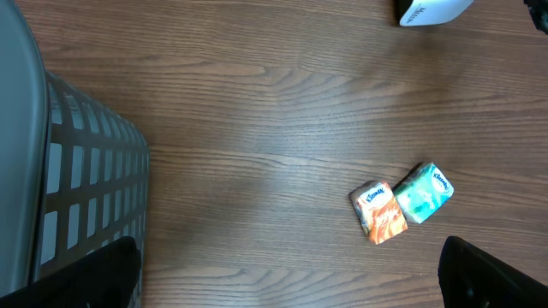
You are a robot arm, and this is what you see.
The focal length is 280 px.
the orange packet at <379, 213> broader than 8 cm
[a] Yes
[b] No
[b] No
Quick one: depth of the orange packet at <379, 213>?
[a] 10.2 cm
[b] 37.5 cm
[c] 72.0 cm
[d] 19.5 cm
[b] 37.5 cm
